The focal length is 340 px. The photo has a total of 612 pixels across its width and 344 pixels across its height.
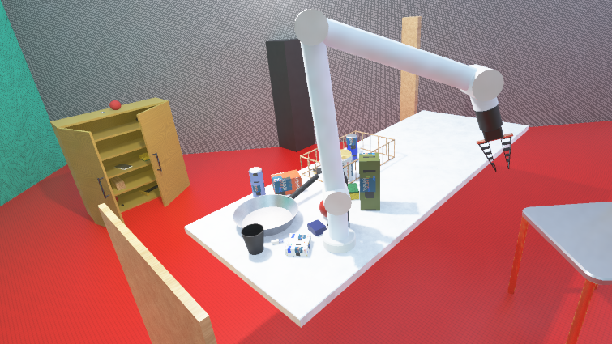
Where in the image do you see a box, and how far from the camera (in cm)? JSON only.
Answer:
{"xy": [370, 181], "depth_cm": 122.2}

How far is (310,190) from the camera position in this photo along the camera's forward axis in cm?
145.7

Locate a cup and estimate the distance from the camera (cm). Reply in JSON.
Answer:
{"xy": [255, 241], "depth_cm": 107.6}

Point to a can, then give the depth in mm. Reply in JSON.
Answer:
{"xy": [257, 181], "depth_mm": 1373}

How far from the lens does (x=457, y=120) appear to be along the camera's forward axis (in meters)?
2.088

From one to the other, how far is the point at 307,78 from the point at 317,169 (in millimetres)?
763

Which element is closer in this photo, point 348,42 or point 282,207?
point 348,42

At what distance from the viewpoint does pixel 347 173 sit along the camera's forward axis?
4.838 feet

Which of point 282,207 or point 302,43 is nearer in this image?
point 302,43

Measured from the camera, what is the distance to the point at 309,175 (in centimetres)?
156.0

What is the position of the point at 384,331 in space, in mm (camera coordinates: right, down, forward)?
(347, 702, 1532)

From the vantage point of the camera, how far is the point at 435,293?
1.697 meters

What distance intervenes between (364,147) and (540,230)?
852mm

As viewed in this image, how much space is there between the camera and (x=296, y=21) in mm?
790

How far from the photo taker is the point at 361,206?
1.272m

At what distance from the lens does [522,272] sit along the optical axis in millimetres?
1767

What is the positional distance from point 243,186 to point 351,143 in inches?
60.12

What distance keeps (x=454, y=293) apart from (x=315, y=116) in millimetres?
1274

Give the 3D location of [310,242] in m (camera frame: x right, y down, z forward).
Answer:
(0.014, 0.227, 1.119)

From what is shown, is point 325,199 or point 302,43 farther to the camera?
point 325,199
